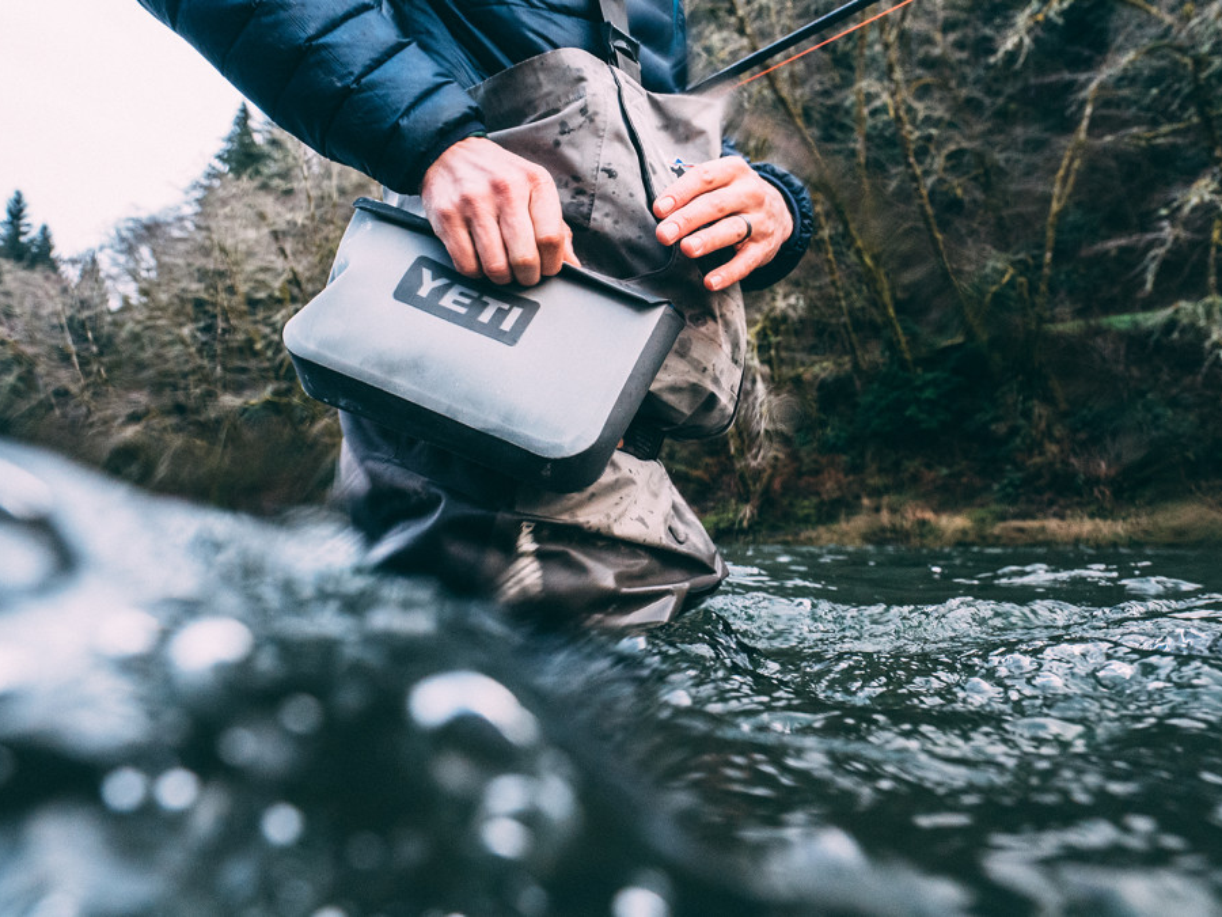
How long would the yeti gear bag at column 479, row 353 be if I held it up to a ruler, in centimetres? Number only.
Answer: 22.1
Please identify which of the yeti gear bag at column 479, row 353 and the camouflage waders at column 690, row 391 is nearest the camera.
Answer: yeti gear bag
